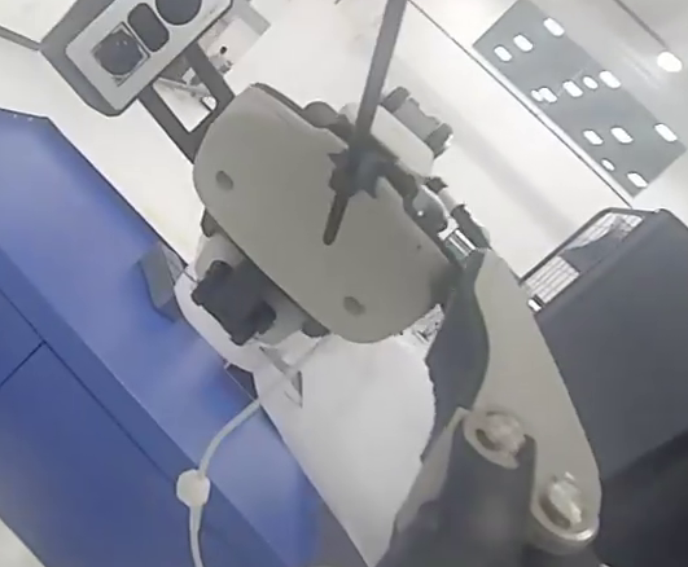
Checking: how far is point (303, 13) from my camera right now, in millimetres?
~6644 millimetres
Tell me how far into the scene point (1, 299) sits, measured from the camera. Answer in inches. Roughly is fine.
~21 inches
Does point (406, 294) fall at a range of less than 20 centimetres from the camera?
yes
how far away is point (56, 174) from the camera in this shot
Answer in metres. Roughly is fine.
~0.81 metres
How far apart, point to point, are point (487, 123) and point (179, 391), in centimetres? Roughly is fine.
~662 centimetres
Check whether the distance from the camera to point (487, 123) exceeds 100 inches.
yes
